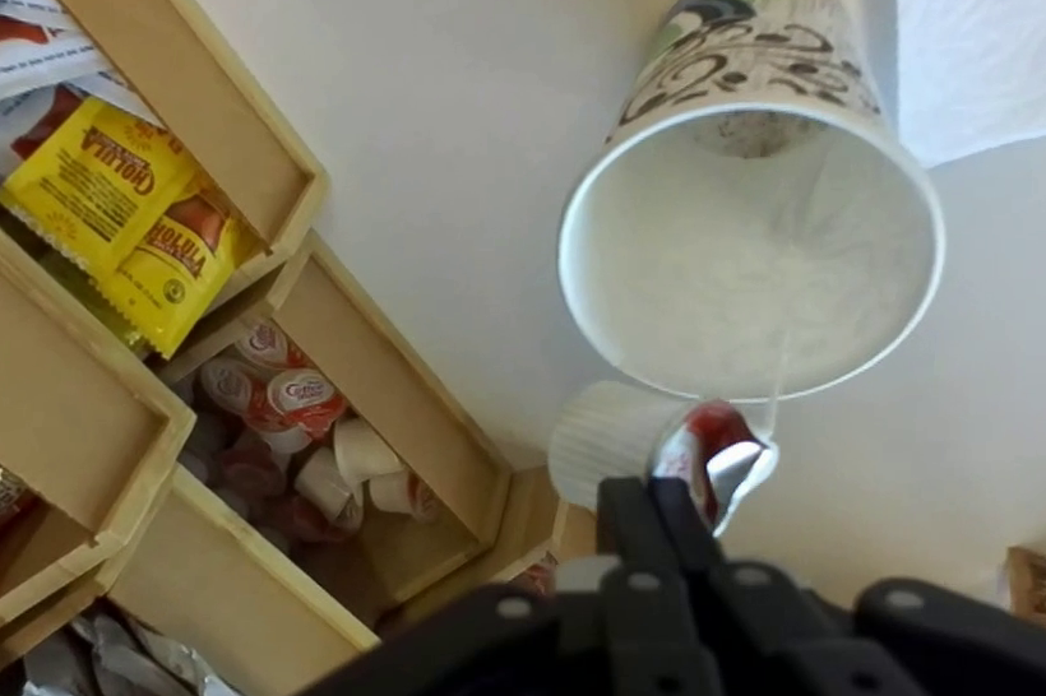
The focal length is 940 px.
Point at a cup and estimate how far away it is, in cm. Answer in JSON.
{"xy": [743, 260], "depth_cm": 28.4}
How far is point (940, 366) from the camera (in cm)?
38.0
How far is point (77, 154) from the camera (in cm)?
30.5
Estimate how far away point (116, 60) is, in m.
0.302
